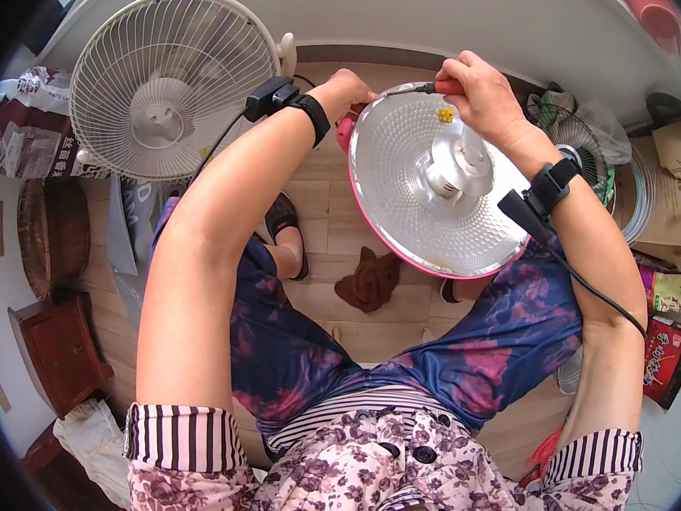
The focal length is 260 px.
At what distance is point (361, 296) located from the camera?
68.1 cm

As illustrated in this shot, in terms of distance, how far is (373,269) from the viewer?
2.178 feet

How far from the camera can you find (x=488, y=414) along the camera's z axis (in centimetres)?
31.2

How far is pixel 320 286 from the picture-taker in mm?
731

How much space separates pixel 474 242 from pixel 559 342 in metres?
0.218

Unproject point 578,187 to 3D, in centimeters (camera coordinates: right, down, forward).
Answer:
(22.3, -6.5, 16.5)

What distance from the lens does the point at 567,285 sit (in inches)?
8.61

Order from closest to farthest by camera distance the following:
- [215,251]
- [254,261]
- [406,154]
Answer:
[215,251], [254,261], [406,154]

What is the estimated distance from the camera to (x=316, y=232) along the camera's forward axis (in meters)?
0.710

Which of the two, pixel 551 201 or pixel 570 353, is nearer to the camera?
pixel 551 201

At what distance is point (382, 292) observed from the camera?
684 mm

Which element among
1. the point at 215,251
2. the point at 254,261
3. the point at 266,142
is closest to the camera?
the point at 215,251

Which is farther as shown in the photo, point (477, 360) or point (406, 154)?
point (406, 154)

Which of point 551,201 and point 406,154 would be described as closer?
point 551,201

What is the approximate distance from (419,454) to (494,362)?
18.0 cm

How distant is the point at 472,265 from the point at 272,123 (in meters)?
0.332

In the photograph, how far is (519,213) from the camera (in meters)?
0.233

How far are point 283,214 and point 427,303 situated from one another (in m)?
0.474

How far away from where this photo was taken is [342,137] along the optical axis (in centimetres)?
36.9

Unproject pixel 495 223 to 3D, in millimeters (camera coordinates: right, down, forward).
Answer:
(267, -55, 397)

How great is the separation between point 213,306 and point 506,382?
1.153ft

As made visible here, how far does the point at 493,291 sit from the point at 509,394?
0.542 ft

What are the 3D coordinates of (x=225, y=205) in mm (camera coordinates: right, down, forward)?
(-85, -36, 178)
